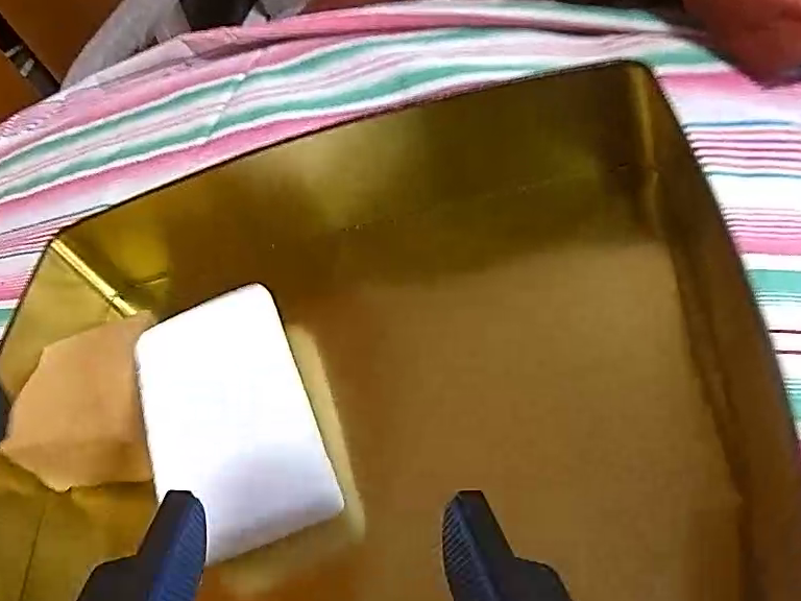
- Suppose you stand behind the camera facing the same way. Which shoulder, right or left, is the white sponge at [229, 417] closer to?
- Left
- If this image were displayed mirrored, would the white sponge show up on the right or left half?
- Right
